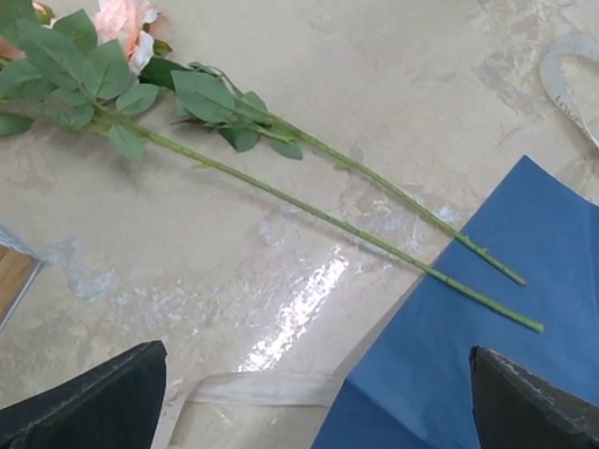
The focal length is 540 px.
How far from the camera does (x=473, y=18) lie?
0.543 m

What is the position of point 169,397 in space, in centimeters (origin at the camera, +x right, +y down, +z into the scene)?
(-9.1, 12.2, 37.7)

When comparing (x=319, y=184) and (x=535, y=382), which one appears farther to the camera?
(x=319, y=184)

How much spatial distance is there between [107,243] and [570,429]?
0.389 meters

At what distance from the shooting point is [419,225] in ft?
1.466

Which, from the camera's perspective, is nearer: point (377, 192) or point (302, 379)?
point (302, 379)

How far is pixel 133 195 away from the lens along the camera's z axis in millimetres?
438

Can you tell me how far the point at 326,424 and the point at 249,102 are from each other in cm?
27.4

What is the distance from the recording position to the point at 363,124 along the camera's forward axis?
48.2 cm

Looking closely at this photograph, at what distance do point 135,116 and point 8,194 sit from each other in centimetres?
11.4

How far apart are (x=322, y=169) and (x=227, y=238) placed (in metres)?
0.100

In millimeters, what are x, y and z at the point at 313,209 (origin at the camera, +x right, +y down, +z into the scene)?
(12, -11, 430)

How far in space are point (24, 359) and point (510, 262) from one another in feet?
1.242

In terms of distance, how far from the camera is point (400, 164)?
46.9cm

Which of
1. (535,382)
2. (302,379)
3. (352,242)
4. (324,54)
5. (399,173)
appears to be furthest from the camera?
(324,54)

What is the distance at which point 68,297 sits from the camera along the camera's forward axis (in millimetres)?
402

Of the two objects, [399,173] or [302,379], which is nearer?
[302,379]

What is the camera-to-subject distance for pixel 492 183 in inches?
18.47

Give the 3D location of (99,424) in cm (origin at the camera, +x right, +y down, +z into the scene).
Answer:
(-4.0, 4.1, 10.8)

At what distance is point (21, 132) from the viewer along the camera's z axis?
0.452 m

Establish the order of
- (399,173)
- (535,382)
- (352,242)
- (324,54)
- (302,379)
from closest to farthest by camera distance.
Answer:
(535,382), (302,379), (352,242), (399,173), (324,54)

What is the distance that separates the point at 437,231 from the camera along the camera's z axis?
0.446 metres

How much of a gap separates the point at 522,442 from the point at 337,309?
1.029 feet
